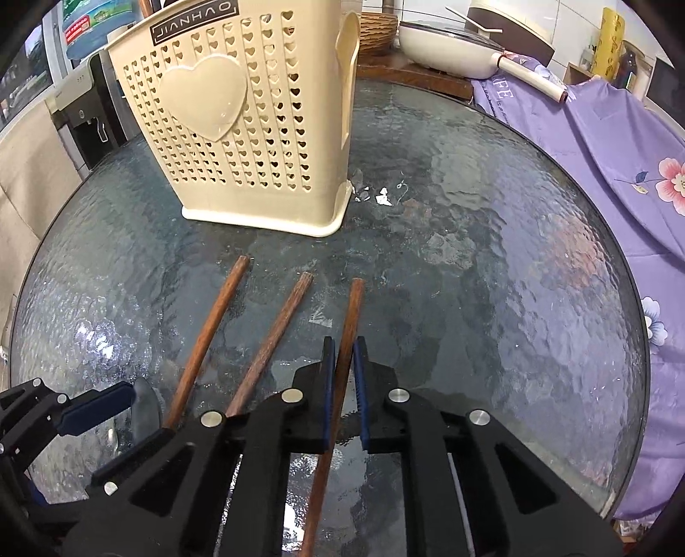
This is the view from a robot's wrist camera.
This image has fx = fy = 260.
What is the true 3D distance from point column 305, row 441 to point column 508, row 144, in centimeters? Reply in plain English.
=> The actual distance between point column 305, row 441 and point column 508, row 144 is close to 38.8 cm.
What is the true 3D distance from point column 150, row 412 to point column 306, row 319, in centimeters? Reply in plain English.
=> The actual distance between point column 150, row 412 and point column 306, row 319 is close to 11.2 cm.
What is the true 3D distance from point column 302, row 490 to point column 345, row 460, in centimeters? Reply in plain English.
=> The actual distance between point column 302, row 490 and point column 345, row 460 is close to 2.7 cm.
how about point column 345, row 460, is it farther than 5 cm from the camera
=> Yes.
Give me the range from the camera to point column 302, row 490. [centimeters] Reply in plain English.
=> The range from the camera to point column 302, row 490 is 9.3 cm.
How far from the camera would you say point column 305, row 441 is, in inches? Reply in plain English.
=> The range from the camera to point column 305, row 441 is 2.6 in.
